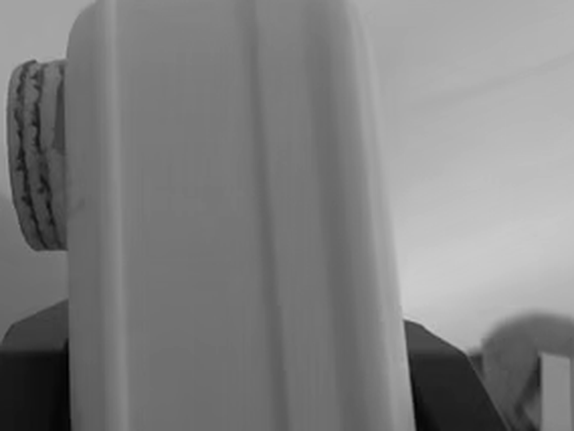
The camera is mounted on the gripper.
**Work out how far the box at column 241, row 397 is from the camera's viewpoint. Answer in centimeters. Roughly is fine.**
around 6cm

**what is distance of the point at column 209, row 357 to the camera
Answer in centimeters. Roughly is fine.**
around 6cm

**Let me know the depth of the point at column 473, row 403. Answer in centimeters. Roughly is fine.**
around 7cm

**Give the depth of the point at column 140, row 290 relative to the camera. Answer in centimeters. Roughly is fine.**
around 6cm

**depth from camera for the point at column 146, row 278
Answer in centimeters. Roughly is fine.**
around 6cm

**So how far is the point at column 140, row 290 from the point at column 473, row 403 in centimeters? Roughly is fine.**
around 3cm

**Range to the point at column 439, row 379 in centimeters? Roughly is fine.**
around 7cm

